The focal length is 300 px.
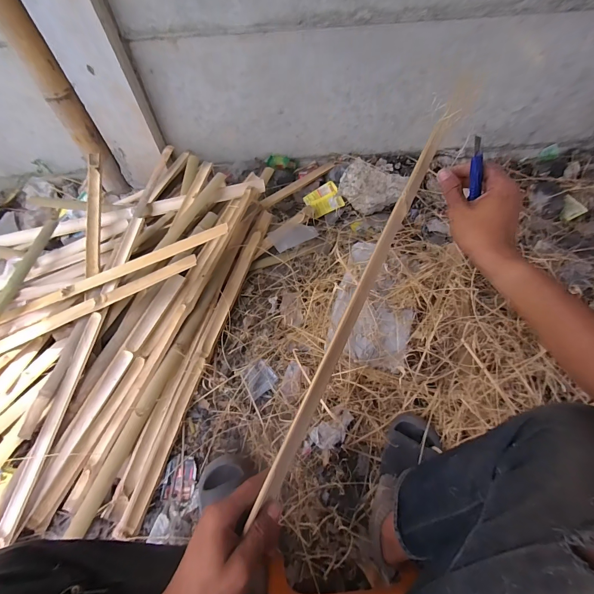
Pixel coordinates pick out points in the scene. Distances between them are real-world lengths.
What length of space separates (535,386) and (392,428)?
315 millimetres

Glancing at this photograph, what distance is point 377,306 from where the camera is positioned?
0.788m

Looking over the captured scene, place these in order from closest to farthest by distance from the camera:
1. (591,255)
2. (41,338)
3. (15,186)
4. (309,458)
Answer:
1. (309,458)
2. (41,338)
3. (591,255)
4. (15,186)

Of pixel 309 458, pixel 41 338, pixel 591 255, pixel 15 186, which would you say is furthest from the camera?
pixel 15 186

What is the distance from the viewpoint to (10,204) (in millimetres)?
1118

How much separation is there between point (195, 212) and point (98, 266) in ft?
1.000

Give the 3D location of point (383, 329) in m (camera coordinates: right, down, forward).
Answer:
(0.214, 0.084, 0.766)

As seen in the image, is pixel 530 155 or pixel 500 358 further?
pixel 530 155

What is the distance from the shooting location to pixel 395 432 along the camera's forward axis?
69.5 cm

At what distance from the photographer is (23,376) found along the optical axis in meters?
0.743

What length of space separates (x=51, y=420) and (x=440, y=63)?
1.379 metres

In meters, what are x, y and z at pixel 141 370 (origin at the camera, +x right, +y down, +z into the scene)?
(-0.388, 0.186, 0.740)

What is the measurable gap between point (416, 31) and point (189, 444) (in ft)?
4.017

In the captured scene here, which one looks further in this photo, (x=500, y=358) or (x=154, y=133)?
(x=154, y=133)

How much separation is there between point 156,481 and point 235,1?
1172 millimetres

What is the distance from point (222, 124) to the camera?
1.021m

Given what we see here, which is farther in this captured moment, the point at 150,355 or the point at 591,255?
the point at 591,255

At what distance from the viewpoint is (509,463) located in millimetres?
328

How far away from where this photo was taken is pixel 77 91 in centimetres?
87.0

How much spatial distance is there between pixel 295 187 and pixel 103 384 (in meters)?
0.847

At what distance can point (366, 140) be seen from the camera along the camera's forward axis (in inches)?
43.40

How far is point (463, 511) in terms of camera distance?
38.9cm

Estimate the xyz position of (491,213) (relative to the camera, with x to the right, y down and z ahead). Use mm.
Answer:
(230, -98, 367)
